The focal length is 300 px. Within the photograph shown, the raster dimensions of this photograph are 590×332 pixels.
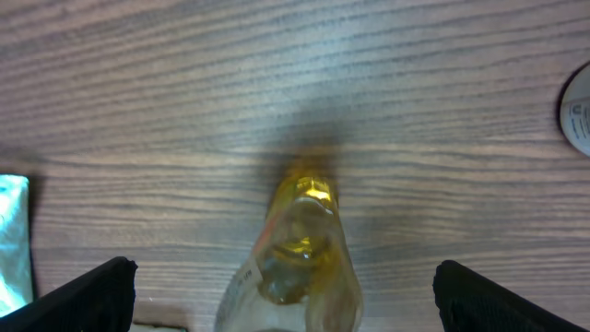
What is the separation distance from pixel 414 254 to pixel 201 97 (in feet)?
0.615

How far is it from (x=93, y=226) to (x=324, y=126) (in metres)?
0.192

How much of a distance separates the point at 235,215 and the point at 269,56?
0.114 metres

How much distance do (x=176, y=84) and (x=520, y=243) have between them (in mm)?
264

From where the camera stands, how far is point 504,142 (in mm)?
197

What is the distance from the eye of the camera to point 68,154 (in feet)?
0.725

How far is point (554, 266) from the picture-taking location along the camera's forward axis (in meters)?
0.207

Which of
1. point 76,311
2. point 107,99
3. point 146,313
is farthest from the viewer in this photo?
point 146,313

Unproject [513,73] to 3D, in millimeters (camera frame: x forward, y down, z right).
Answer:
(190, -59, 143)

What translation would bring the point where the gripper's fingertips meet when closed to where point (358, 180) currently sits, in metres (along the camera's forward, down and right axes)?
(0.113, -0.024, 0.046)

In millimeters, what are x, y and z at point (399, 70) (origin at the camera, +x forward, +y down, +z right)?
(195, -61, 70)

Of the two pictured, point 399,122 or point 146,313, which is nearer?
point 399,122

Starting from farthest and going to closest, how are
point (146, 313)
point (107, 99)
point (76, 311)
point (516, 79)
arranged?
point (146, 313) > point (107, 99) > point (516, 79) > point (76, 311)

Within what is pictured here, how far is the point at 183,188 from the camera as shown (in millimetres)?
218

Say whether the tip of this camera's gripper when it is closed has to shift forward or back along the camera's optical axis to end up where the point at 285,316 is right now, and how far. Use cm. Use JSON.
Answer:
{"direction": "back", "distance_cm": 1.9}

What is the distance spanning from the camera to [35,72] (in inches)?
8.40

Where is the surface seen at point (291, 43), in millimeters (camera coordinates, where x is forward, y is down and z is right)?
(198, -80, 0)

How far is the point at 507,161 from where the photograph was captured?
7.82 inches

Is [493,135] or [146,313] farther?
[146,313]

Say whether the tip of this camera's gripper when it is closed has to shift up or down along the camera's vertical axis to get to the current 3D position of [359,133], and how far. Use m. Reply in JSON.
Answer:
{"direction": "up", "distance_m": 0.056}

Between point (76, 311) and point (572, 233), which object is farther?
point (572, 233)

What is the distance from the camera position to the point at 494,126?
0.196 meters

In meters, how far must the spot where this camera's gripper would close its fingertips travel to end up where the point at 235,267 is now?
0.144

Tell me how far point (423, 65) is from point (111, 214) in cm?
24.8

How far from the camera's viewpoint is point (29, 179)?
226mm

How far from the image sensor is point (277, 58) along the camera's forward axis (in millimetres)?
200
